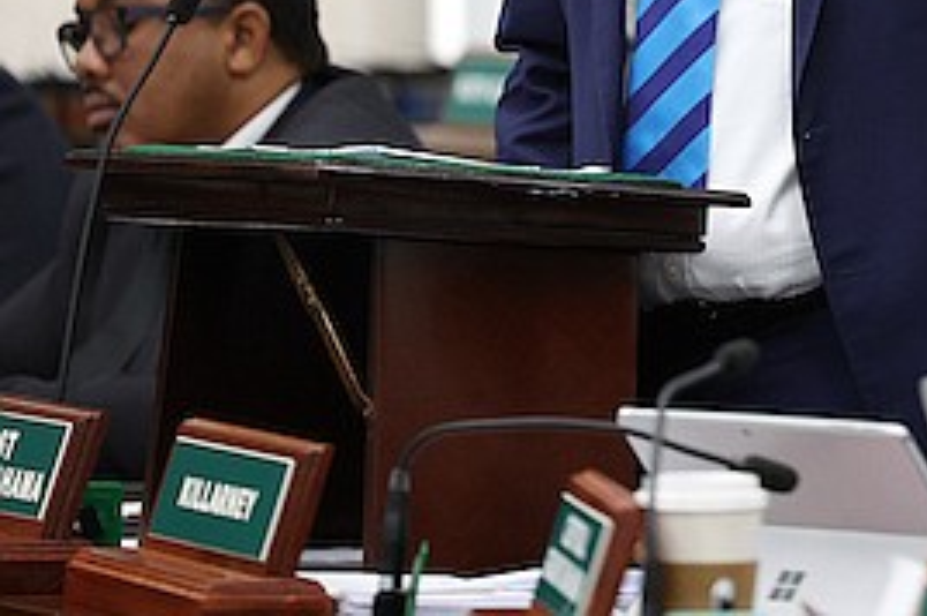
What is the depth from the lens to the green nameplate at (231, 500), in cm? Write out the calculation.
Edge pixels: (162, 477), (284, 511)
True size across the view ≈ 9.6 cm
Apparent size = √((284 − 162)² + (511 − 477)²) = 127 px
Focal length ≈ 7770 px
Depth = focal length × true size / apparent size = 7770 × 9.6 / 127 = 587.3 cm
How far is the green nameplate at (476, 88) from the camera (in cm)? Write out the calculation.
Edge pixels: (484, 51), (469, 125)
True size across the view ≈ 12.2 cm
Apparent size = √((484 − 469)² + (125 − 51)²) = 76 px
Depth = focal length × true size / apparent size = 7770 × 12.2 / 76 = 1247.3 cm
